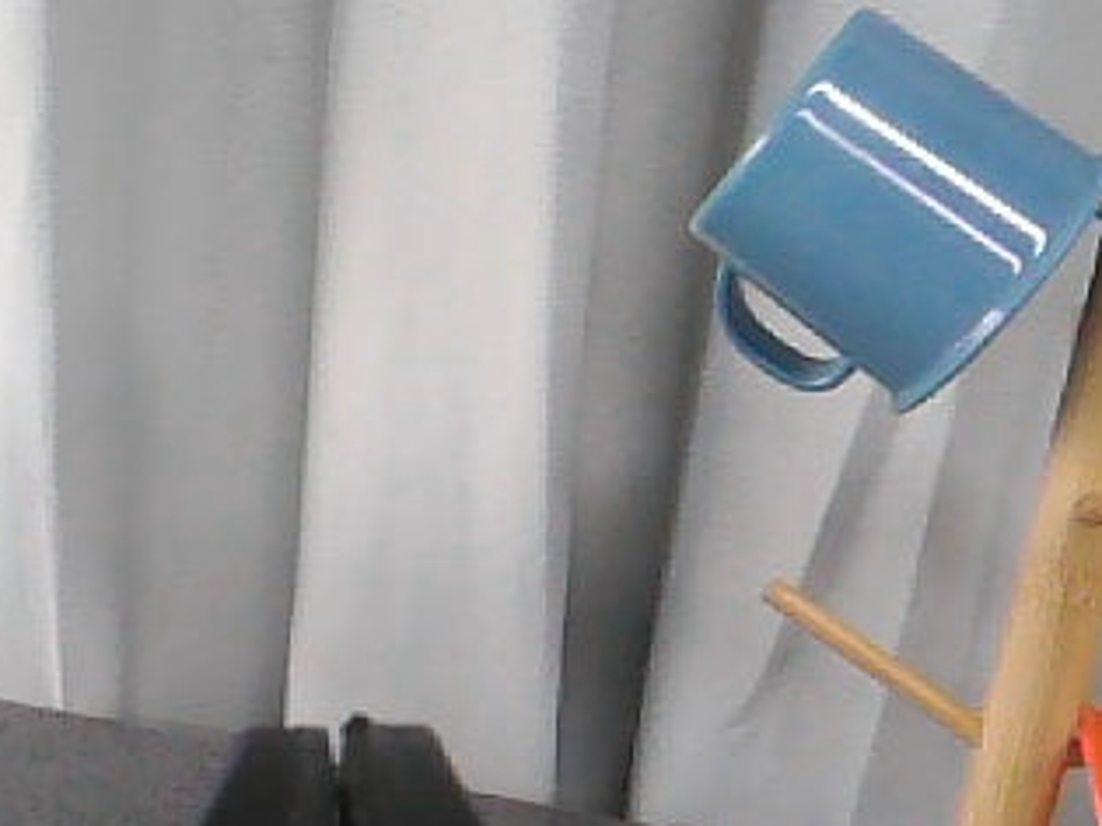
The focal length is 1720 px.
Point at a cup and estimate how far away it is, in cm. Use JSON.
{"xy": [904, 204], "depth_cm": 37.2}
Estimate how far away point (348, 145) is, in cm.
57.7
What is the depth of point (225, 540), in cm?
66.4
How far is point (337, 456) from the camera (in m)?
0.620
